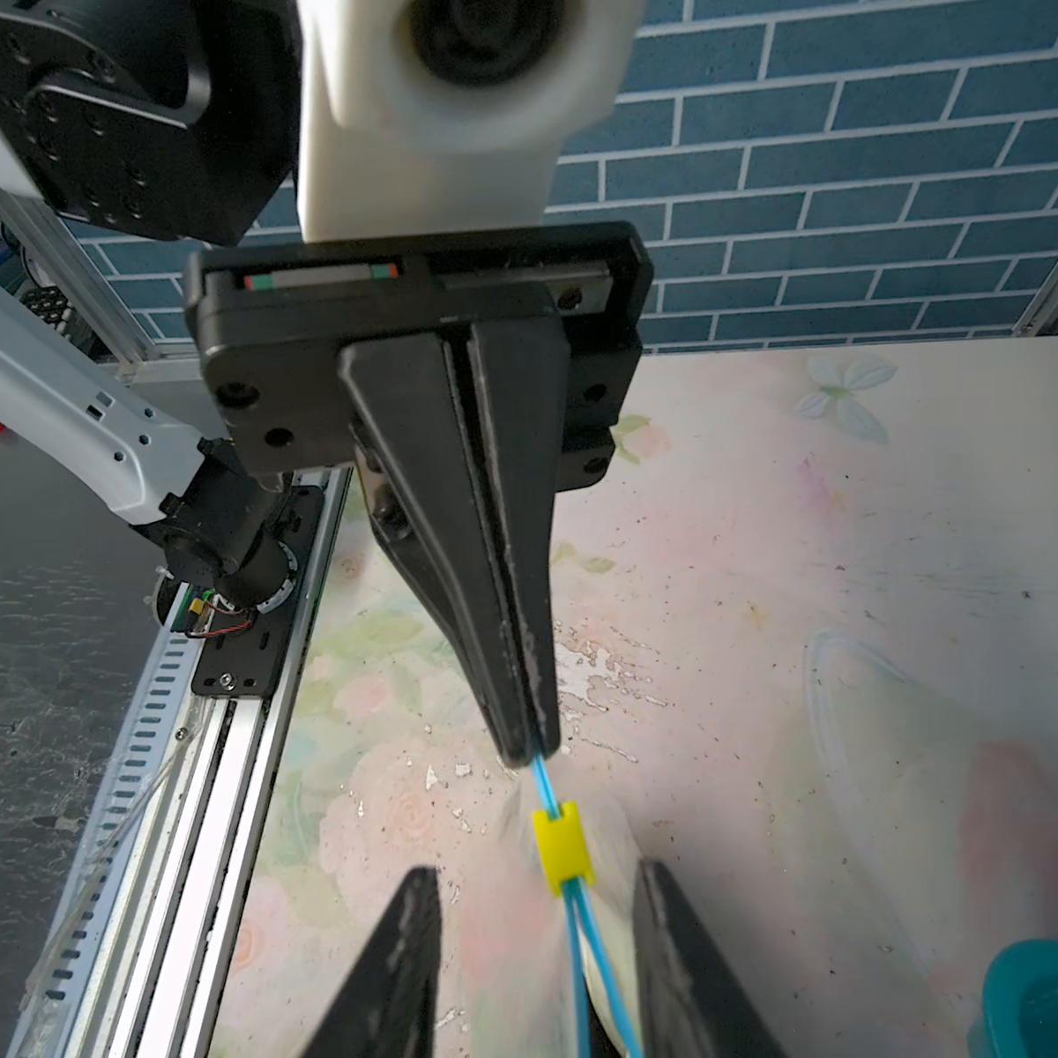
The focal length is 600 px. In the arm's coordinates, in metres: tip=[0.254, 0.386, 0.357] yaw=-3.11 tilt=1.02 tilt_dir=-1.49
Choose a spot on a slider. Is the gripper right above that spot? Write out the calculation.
Slider: pixel (558, 847)
Where the gripper would land: (563, 936)
Offset right in the image: about 0.006 m
Offset up in the image: about 0.007 m
Image right, in the arm's axes = (cos(yaw), sin(yaw)) = (cos(-3.11), sin(-3.11)) = (-1.000, -0.032)
Image up, in the arm's axes = (-sin(yaw), cos(yaw)) = (0.032, -1.000)
Move = offset right * image right + offset up * image up = 0.006 * (-1.000, -0.032) + 0.007 * (0.032, -1.000) = (-0.006, -0.007) m
Goal = tip + move = (0.254, 0.386) + (-0.006, -0.007) = (0.248, 0.379) m
Distance to move = sqrt((-0.006)^2 + (-0.007)^2) = 0.009 m
Lined up (within 0.02 m)? 0.009 < 0.02, so yes
